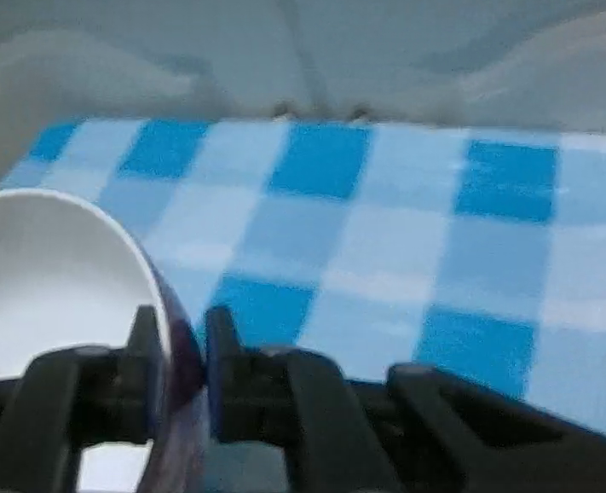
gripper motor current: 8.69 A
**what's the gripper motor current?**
8.69 A

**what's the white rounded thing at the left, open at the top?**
a white cup or bowl

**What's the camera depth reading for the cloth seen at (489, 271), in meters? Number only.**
0.304

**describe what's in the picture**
A dark gripper has one finger inside and one outside the rim of a white cup or bowl, with a blue and white checked cloth behind it.

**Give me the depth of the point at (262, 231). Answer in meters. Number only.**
0.351

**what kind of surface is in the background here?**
a blue and white checked cloth

